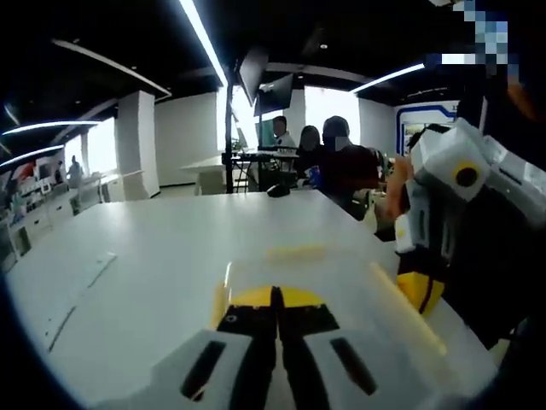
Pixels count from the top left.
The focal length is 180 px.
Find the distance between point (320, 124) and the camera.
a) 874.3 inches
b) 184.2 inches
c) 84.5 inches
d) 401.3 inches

b

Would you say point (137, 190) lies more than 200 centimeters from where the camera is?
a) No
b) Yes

b

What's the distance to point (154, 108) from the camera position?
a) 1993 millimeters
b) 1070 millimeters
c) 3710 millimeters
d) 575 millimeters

c

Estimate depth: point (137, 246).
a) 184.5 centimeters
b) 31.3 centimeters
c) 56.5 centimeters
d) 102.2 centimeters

b

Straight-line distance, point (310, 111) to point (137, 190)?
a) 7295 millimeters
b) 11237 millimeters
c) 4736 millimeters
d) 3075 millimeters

c

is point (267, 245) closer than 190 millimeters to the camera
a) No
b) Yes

a

